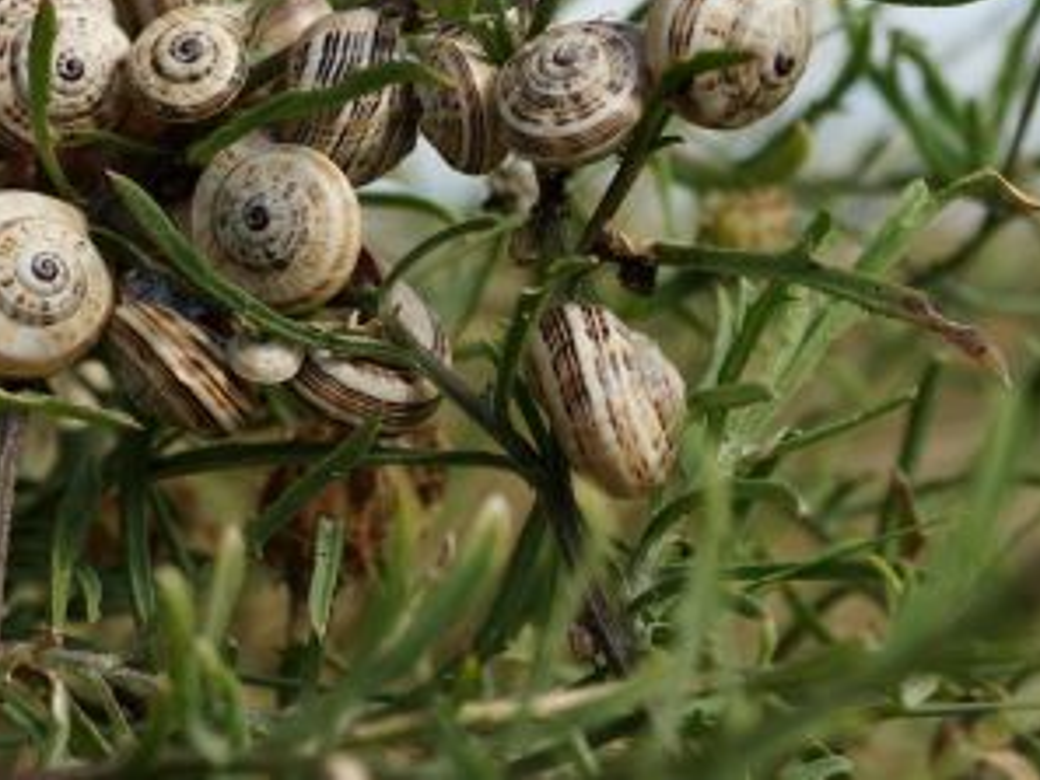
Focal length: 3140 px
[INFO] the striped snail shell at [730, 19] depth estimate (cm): 24.4
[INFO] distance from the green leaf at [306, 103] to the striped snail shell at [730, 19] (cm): 3.4
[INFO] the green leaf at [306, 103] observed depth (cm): 24.8
